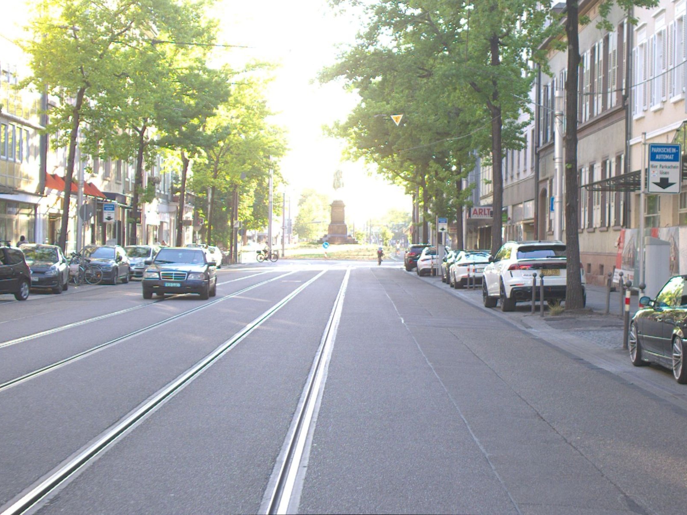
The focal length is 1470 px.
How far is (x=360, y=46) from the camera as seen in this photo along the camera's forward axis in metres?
52.1

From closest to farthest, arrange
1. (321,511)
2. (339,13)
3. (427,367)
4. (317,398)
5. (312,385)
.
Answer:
(321,511) < (317,398) < (312,385) < (427,367) < (339,13)

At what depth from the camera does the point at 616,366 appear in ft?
63.8

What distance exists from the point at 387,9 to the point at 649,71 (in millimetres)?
9019

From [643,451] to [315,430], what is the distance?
2674 mm

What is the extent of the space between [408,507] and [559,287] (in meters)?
26.3

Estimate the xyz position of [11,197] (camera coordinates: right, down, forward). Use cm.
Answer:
(-1308, -236, 5802)

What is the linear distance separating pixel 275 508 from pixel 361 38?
44657mm

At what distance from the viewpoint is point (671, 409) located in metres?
14.2

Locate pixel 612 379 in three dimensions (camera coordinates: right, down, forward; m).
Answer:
(3.14, 1.42, 17.17)

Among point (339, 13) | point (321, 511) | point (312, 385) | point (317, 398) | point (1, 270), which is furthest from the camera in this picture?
point (339, 13)

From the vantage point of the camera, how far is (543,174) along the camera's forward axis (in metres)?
75.6

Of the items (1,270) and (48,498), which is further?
(1,270)

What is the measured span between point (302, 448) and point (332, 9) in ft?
132

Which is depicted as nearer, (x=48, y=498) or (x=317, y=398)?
(x=48, y=498)

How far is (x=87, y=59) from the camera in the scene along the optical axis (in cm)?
4911

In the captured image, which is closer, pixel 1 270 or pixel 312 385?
pixel 312 385

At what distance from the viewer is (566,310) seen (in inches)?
1272

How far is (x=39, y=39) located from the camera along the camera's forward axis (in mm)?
48767

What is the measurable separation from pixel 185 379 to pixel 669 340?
20.9 ft

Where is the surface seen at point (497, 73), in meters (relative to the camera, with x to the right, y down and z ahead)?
(5.30, -6.28, 50.51)

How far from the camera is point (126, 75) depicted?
5243cm

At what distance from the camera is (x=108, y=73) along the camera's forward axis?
49.7m
